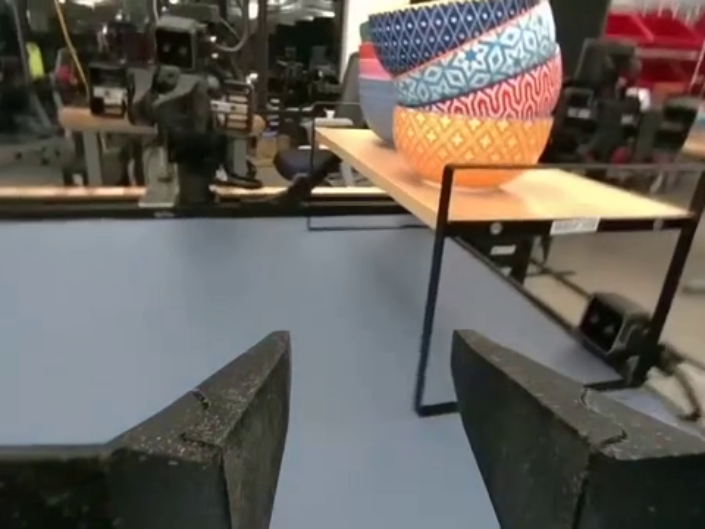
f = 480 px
Q1. So how far away from us is the surface at (627, 325) in this picture? Give it in cm.
A1. 39.5 cm.

Q2. the surface at (497, 418) or the surface at (300, 429) nearer to camera
A2. The surface at (497, 418).

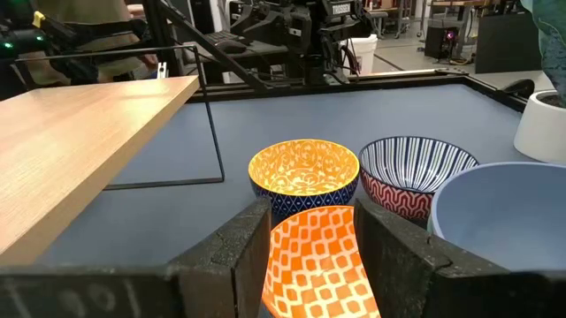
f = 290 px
Q3. So how far away from us is the surface at (494, 248) in this picture? Give it in cm.
A3. 23.7 cm.

Q4. the surface at (320, 197) or the surface at (179, 162) nearer to camera
A4. The surface at (320, 197).

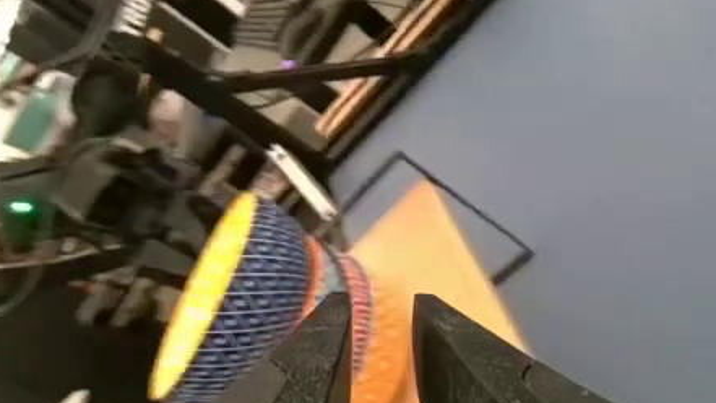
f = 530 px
Q5. So how far away from us is the surface at (370, 288) in this picture? Give it in cm.
A5. 27.9 cm.

Q6. the surface at (447, 23) or the surface at (598, 364) nearer to camera
A6. The surface at (598, 364).

